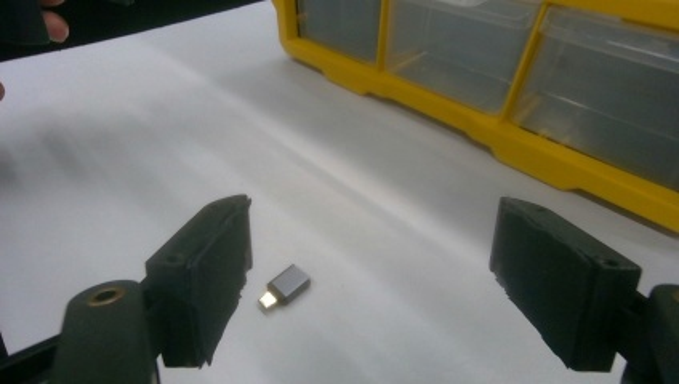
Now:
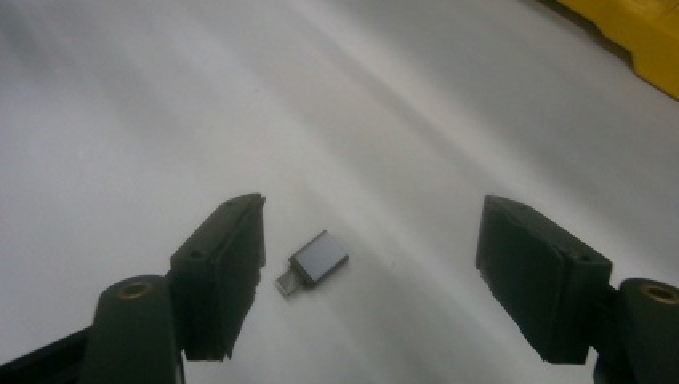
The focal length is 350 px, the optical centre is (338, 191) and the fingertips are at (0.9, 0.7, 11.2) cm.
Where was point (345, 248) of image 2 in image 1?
[308, 276]
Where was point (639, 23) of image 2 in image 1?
[487, 129]
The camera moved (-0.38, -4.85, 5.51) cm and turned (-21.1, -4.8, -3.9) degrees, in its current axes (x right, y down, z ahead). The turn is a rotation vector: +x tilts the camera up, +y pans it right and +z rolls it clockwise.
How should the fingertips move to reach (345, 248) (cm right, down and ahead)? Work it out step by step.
Match in image 1: (308, 276)
Lens distortion: small
Without the rotation = (308, 276) rotated by (21.1, 4.8, 3.9) degrees = (337, 144)
Disparity in y = 144 − 248 = -104 px
Pixels from centre = 144 − 191 = -47 px
Depth = (focal length × move down − pixels from centre × move ahead) / disparity = (350 × (-4.85) − (-47) × 5.51) / (-104) = (-1697.5 − (-258.97)) / (-104) = -1438.53 / (-104) = 13.8 cm
Right of the camera = (x − centre x) × depth / focal length = (345 − 338) × 13.8 / 350 = 0.3 cm
Down from the camera = (y − centre y) × depth / focal length = (248 − 191) × 13.8 / 350 = 2.2 cm
Offset = (right, down, depth) − fingertips = (0.3, 2.2, 13.8) − (0.9, 0.7, 11.2) = (-0.6, 1.5, 2.6) cm
Would the fingertips close on that exact spot? no
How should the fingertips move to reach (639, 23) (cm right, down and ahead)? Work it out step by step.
Match in image 1: (487, 129)
Lens distortion: small
Without the rotation = (487, 129) rotated by (21.1, 4.8, 3.9) degrees = (558, -13)
Disparity in x = 558 − 639 = -81 px
Pixels from centre = 558 − 338 = 220 px
Depth = (focal length × move right − pixels from centre × move ahead) / disparity = (350 × (-0.38) − 220 × 5.51) / (-81) = (-133 − 1212.2) / (-81) = -1345.2 / (-81) = 16.6 cm
Right of the camera = (x − centre x) × depth / focal length = (639 − 338) × 16.6 / 350 = 14.3 cm
Down from the camera = (y − centre y) × depth / focal length = (23 − 191) × 16.6 / 350 = -8.0 cm
Offset = (right, down, depth) − fingertips = (14.3, -8.0, 16.6) − (0.9, 0.7, 11.2) = (13.4, -8.7, 5.4) cm
Would the fingertips close on that exact spot? no
